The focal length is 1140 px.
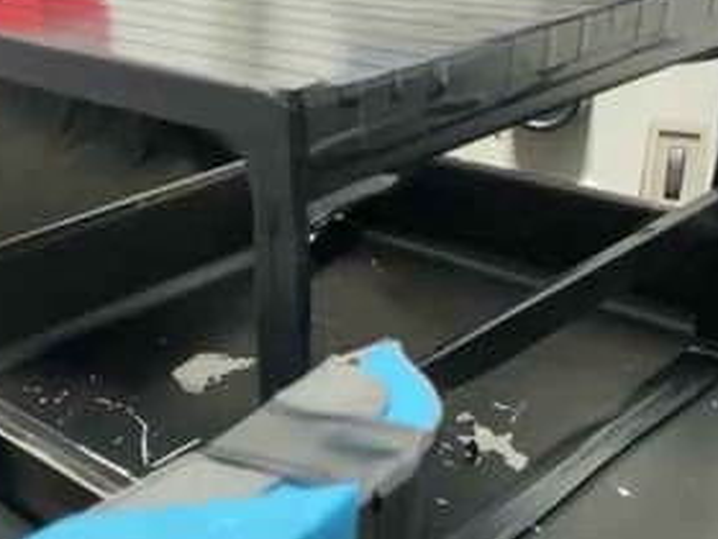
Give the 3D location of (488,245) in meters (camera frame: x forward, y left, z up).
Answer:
(0.533, -0.059, 0.011)

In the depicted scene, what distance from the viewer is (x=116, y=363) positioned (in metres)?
0.44

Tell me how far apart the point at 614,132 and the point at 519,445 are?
0.26m

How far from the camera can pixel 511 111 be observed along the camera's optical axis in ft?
0.93

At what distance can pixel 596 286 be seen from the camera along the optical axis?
14.00 inches

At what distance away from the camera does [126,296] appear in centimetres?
48.3

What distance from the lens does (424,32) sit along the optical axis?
0.914 ft

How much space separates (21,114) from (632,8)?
1.771 feet

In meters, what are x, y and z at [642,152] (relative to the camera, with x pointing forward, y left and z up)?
(0.595, -0.141, 0.059)

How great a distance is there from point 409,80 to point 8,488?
0.18m

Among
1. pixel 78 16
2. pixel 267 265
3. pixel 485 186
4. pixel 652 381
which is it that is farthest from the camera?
pixel 485 186

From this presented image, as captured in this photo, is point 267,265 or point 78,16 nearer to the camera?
point 267,265

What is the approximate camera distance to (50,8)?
0.32 metres

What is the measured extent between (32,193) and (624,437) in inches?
14.78

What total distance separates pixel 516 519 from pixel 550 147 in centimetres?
32.0

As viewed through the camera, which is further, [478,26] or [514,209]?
[514,209]

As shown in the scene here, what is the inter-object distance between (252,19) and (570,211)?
23.9 cm

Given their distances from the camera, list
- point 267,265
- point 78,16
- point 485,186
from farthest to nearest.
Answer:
1. point 485,186
2. point 78,16
3. point 267,265

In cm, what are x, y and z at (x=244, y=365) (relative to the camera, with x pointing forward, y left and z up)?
(44.1, 4.4, -3.7)

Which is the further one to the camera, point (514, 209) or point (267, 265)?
point (514, 209)

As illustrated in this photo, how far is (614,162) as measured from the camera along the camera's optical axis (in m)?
0.61

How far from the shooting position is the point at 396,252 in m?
0.55

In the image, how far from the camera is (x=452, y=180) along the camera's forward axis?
1.769 ft
